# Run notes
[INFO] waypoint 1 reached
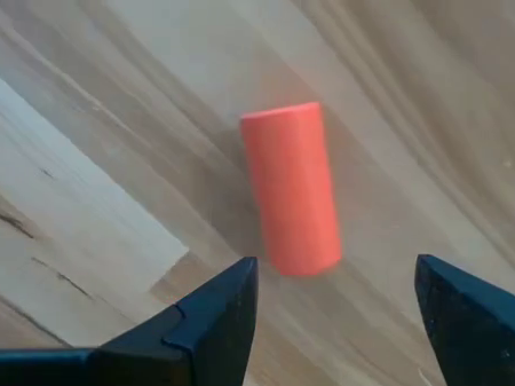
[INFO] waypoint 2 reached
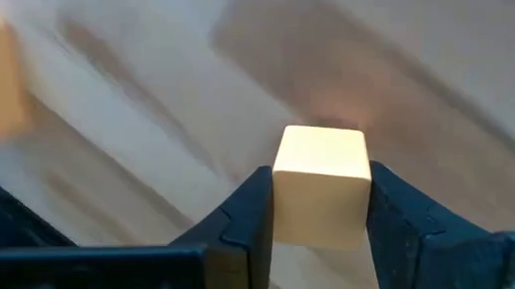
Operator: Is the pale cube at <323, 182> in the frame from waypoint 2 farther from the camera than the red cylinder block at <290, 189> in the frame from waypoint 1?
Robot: Nope.
